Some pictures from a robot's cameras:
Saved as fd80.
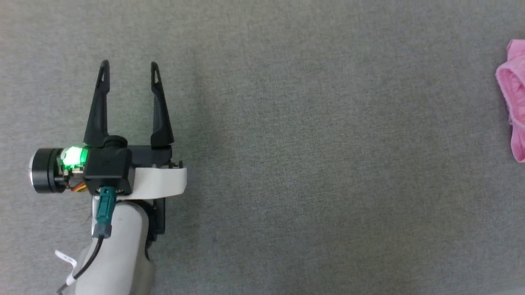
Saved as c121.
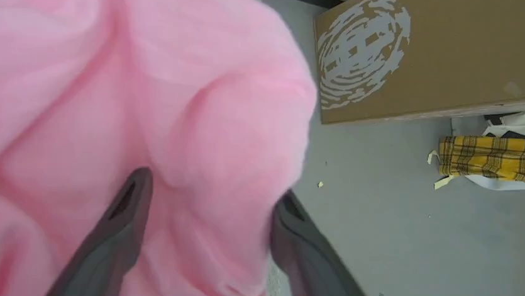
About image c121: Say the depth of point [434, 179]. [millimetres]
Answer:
approx. 922 mm
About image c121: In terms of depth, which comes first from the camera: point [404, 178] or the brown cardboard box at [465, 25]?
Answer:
the brown cardboard box at [465, 25]
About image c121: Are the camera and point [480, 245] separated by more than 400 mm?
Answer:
yes
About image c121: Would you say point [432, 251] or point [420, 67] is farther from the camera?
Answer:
point [432, 251]
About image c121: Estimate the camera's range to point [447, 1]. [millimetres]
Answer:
approx. 490 mm
